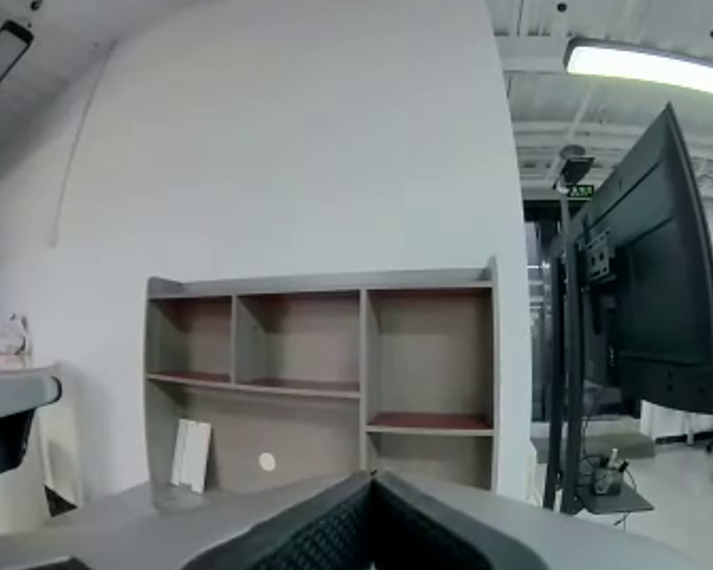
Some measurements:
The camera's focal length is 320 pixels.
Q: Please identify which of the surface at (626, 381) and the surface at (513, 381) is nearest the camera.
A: The surface at (513, 381)
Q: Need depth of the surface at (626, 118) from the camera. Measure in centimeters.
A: Roughly 183.8 centimeters
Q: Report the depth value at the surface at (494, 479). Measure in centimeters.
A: Roughly 50.0 centimeters
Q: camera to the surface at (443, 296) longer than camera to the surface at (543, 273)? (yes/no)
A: No
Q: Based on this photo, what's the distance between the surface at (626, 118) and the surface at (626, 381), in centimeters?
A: Roughly 229.4 centimeters
